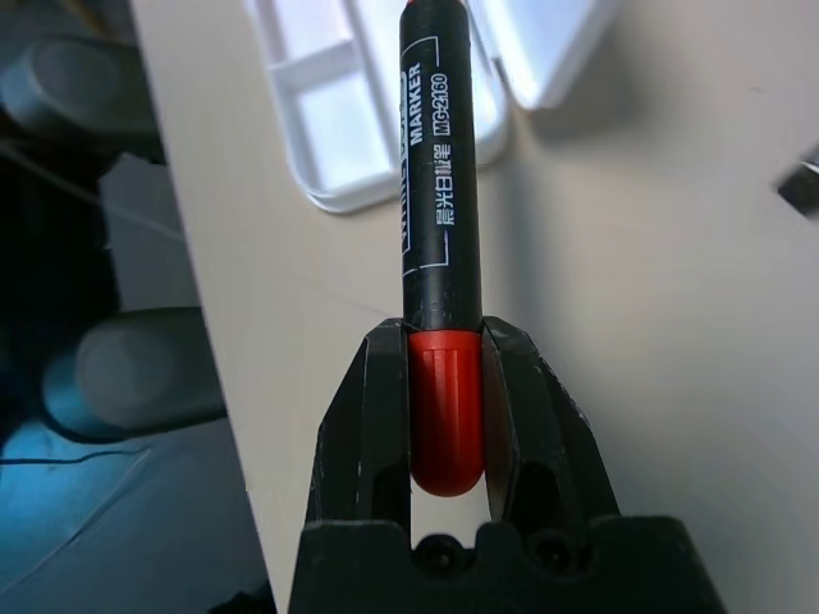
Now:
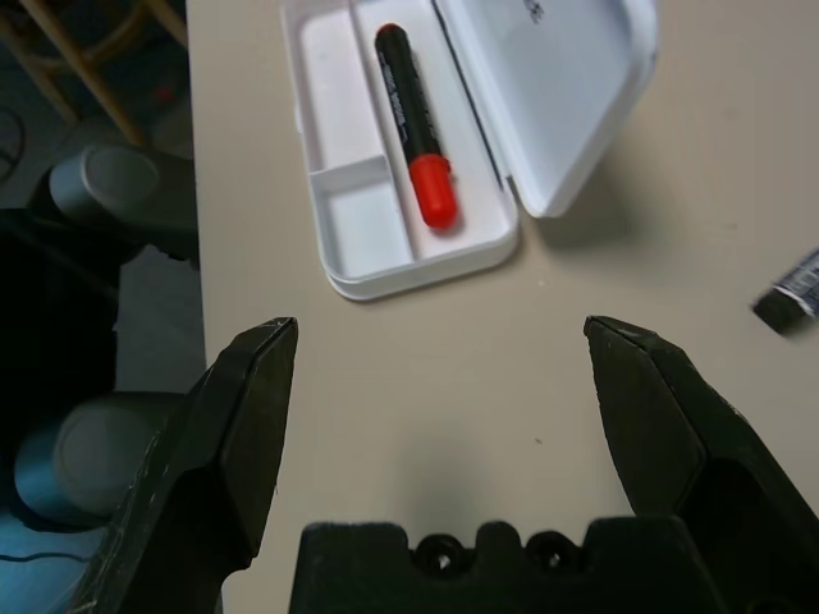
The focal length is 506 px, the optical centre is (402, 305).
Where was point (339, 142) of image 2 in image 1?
[301, 25]
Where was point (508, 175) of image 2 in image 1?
[496, 57]
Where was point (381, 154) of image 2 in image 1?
[349, 37]
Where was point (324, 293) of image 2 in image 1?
[303, 209]
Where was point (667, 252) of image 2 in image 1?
[677, 132]
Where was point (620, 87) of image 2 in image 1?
out of view
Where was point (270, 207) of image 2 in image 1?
[234, 114]
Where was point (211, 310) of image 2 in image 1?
[189, 236]
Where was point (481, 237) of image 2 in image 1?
hidden
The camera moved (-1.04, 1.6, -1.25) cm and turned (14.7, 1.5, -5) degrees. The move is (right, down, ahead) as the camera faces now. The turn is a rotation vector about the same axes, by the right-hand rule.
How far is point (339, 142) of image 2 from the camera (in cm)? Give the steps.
Same point in image 1: (301, 25)
Lens distortion: small
With the camera's turn undone = (301, 25) rotated by (-14.7, -1.5, 5) degrees = (315, 168)
Parallax in y = 168 − 142 = 26 px
Pixels from centre = 168 − 305 = -137 px
Depth = (focal length × move down − pixels from centre × move ahead) ÷ parallax = (506 × 1.6 − (-137) × (-1.25)) ÷ 26 = (809.6 − 171.25) ÷ 26 = 638.35 ÷ 26 = 24.6 cm
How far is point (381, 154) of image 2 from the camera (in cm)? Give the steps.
Same point in image 1: (349, 37)
Lens distortion: small
With the camera's turn undone = (349, 37) rotated by (-14.7, -1.5, 5) degrees = (357, 182)
Parallax in y = 182 − 154 = 28 px
Pixels from centre = 182 − 305 = -123 px
Depth = (focal length × move down − pixels from centre × move ahead) ÷ parallax = (506 × 1.6 − (-123) × (-1.25)) ÷ 28 = (809.6 − 153.75) ÷ 28 = 655.85 ÷ 28 = 23.4 cm
